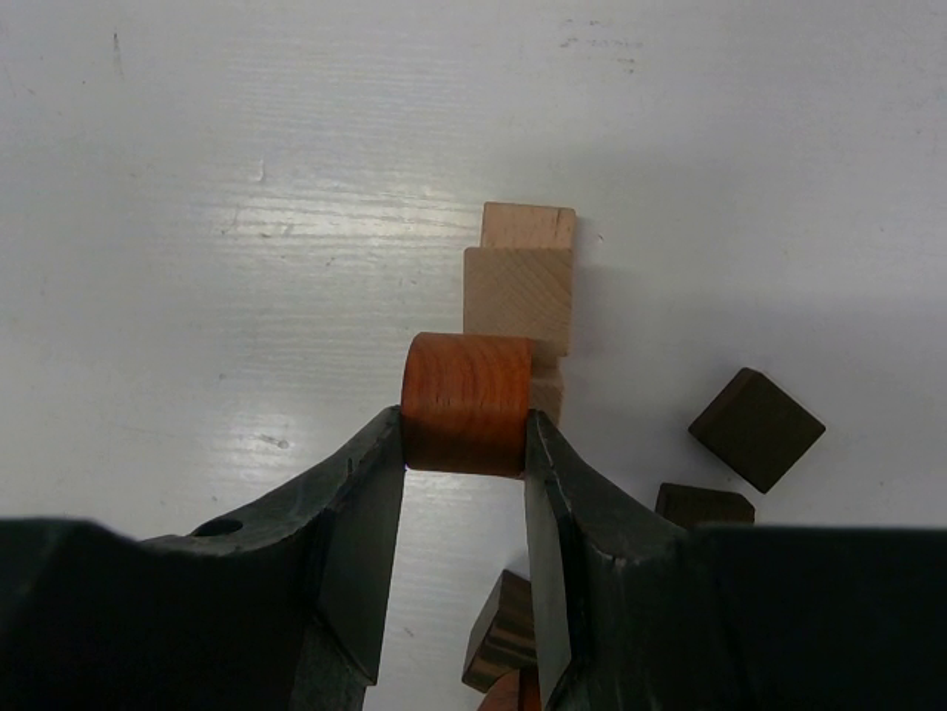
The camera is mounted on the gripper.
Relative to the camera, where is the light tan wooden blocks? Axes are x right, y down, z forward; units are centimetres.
[0.9, -1.8, 16.1]
